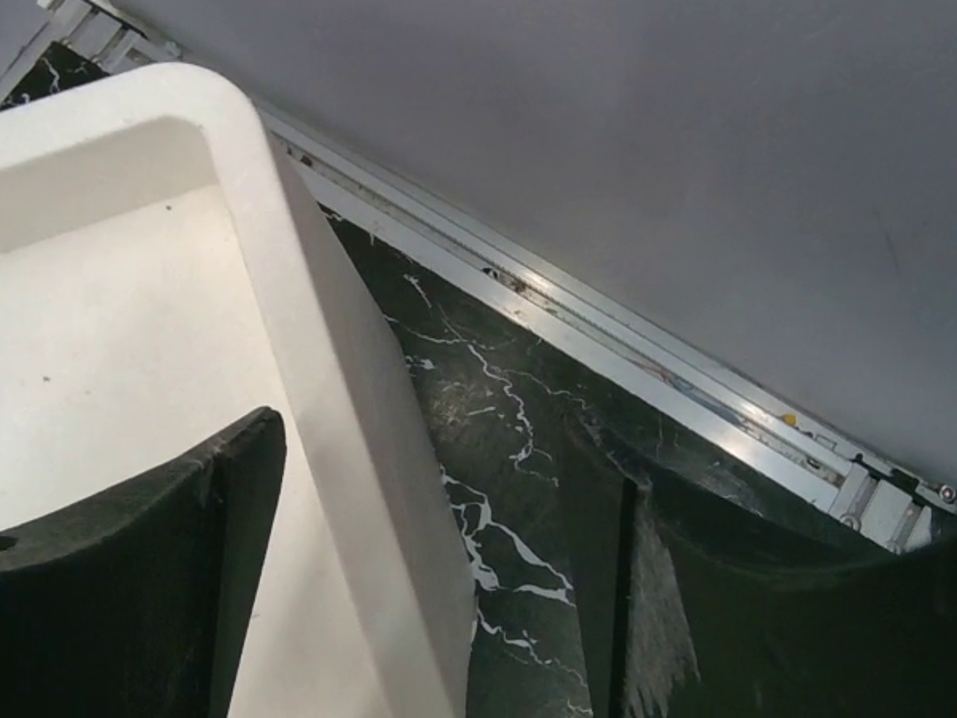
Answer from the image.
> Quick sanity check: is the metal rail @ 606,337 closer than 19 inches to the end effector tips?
Yes.
